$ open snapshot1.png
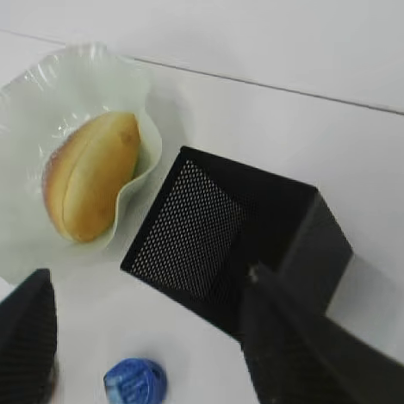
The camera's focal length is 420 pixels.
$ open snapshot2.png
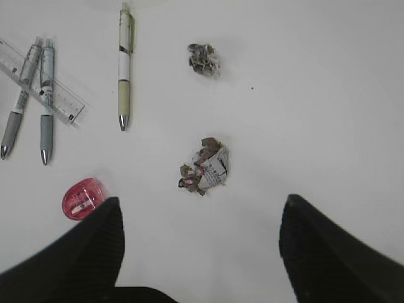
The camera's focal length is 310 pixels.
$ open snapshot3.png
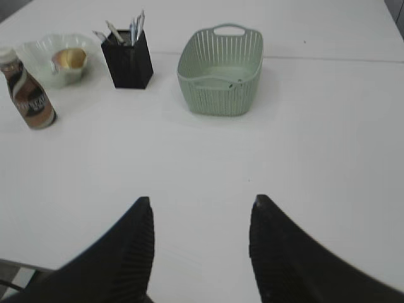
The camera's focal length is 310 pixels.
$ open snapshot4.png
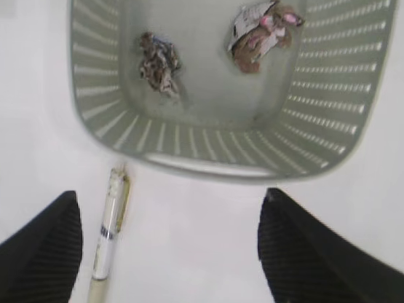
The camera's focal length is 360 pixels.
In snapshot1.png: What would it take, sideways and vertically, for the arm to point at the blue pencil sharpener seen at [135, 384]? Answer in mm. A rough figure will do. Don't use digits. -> five millimetres left and one hundred fifty-seven millimetres down
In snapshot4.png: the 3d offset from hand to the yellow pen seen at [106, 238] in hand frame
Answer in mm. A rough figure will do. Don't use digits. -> forty-four millimetres left, one hundred ten millimetres down and one hundred six millimetres forward
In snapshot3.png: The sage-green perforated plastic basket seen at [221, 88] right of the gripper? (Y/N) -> Y
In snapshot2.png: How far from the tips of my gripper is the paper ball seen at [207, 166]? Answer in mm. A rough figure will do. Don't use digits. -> one hundred sixty-three millimetres
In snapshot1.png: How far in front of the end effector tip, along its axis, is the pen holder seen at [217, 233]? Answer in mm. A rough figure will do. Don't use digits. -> one hundred twenty-eight millimetres
